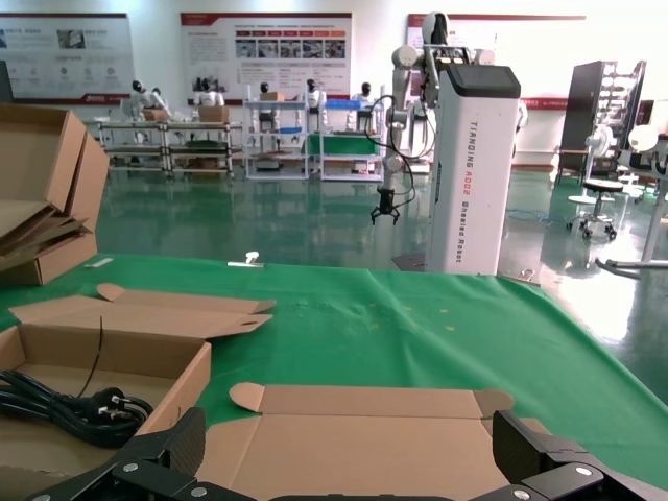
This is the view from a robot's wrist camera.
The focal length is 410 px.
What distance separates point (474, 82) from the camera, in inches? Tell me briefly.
Point (474, 82) is at a depth of 57.2 inches.
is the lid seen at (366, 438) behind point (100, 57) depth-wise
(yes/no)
No.
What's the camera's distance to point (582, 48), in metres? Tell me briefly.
Point (582, 48) appears at a camera distance of 5.071 metres.
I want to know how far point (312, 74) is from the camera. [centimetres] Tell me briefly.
Point (312, 74) sits 572.1 centimetres from the camera.
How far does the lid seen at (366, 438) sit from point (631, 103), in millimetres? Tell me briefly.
The estimated distance from the lid seen at (366, 438) to point (631, 103) is 5611 millimetres.
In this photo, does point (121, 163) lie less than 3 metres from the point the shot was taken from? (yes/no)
No.
